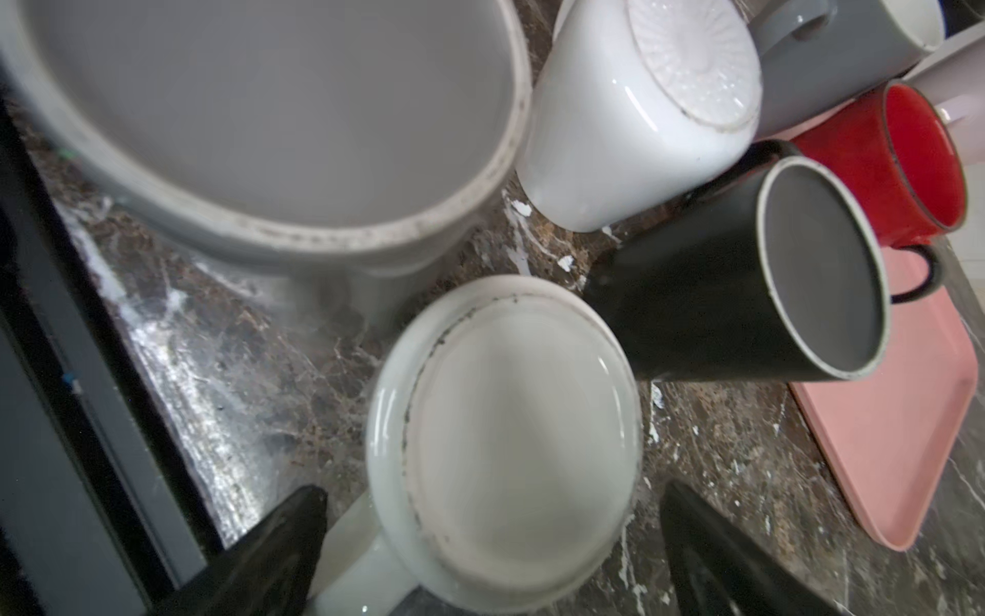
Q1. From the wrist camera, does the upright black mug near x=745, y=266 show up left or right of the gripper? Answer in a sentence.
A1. I'd say right.

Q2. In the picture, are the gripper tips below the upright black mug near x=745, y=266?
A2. Yes.

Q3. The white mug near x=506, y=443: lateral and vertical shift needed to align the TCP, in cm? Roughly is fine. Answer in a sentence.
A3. 0 cm to the right and 2 cm up should do it.

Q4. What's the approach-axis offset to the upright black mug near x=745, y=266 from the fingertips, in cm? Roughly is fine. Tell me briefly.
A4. About 5 cm along the axis.

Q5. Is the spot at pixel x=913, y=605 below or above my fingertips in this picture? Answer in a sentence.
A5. The spot at pixel x=913, y=605 appears below the fingertips in the picture.

